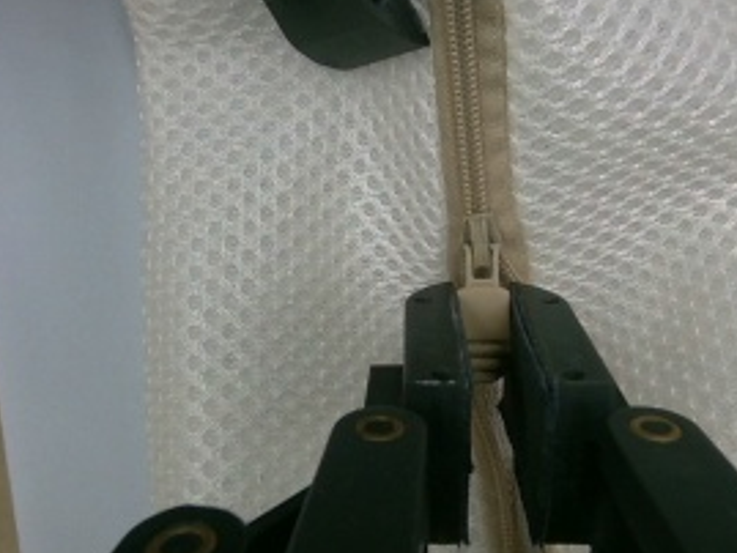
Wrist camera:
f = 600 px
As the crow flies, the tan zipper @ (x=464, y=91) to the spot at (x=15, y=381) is 4.6 inches.
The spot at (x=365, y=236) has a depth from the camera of 5.2 inches.
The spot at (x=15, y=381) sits 5.5 inches from the camera.
